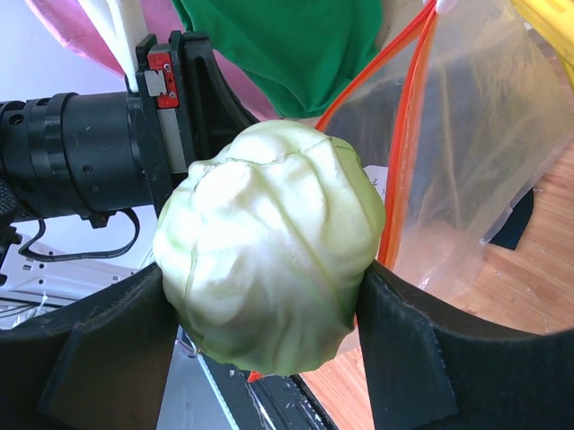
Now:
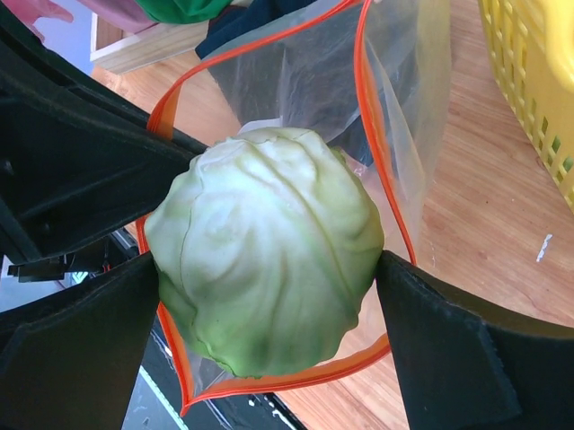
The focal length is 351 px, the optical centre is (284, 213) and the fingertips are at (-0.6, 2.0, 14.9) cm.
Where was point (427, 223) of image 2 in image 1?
[536, 293]
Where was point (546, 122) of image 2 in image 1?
out of view
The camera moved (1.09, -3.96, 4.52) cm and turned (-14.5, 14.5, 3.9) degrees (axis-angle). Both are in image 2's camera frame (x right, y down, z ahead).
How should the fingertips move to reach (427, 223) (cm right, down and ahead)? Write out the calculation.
Same point in image 1: (536, 293)
Lens distortion: small
Without the rotation = (536, 293) rotated by (14.5, -14.5, -3.9) degrees = (418, 186)
Shift in y = 186 - 223 = -37 px
Pixels from centre = 186 - 213 = -27 px
Depth = (focal length * move down - pixels from centre * move ahead) / shift = (351 * (-3.96) - (-27) * 4.52) / (-37) = (-1389.96 - (-122.04)) / (-37) = -1267.92 / (-37) = 34.3 cm
Right of the camera = (x - centre x) * depth / focal length = (427 - 284) * 34.3 / 351 = 14.0 cm
Down from the camera = (y - centre y) * depth / focal length = (223 - 213) * 34.3 / 351 = 1.0 cm
Offset = (right, down, depth) - fingertips = (14.0, 1.0, 34.3) - (-0.6, 2.0, 14.9) = (14.6, -1.0, 19.4) cm
Would closing now pinch that exact spot? no
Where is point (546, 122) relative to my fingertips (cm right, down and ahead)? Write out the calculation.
Same point in image 1: out of view, so can't triangulate
Depth by eye ≈ 23.0 cm
Right of the camera ≈ 17.4 cm
Down from the camera ≈ -6.1 cm
Offset = (right, down, depth) - fingertips = (17.4, -6.1, 23.0) - (-0.6, 2.0, 14.9) = (18.0, -8.1, 8.1) cm
Would closing now pinch that exact spot? no
